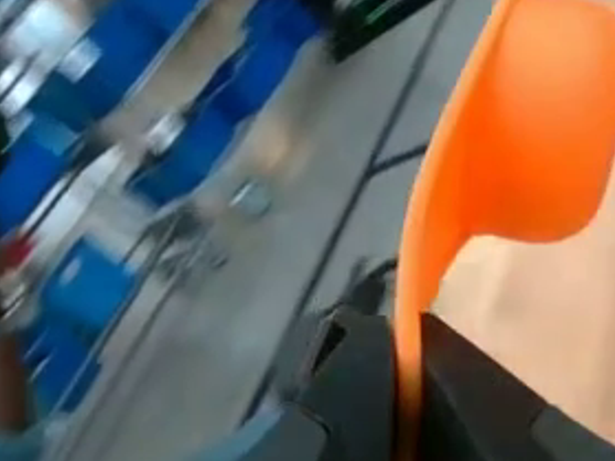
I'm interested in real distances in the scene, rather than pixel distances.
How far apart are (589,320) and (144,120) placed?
3123 millimetres

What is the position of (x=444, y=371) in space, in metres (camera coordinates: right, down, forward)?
(0.016, 0.017, 0.084)

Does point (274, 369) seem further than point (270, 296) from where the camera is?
No

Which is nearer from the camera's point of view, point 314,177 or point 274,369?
point 274,369

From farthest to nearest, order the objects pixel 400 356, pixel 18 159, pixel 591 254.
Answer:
1. pixel 18 159
2. pixel 591 254
3. pixel 400 356

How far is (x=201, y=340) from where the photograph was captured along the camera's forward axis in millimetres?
2861

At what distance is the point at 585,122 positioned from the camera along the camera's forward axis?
11.3 centimetres

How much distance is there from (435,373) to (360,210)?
7.878 ft

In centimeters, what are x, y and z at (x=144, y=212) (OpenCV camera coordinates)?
(-75.5, -8.2, 332.0)

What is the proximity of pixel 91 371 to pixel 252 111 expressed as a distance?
1.368m

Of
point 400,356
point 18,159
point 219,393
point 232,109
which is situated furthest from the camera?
point 232,109

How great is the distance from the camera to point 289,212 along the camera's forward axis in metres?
2.991

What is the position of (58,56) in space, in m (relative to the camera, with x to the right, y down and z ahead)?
(-1.032, -0.721, 2.956)

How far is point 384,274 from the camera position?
365mm

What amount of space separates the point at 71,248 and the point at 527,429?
10.616 ft

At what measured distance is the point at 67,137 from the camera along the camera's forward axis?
3110 mm

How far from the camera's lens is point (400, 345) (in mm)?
93

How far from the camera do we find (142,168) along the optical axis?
10.406ft

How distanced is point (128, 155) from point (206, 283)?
26.12 inches

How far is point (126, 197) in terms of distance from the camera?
10.810 ft

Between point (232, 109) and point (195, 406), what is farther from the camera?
point (232, 109)

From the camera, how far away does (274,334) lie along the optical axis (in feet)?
7.876

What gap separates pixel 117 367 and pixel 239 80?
1414mm
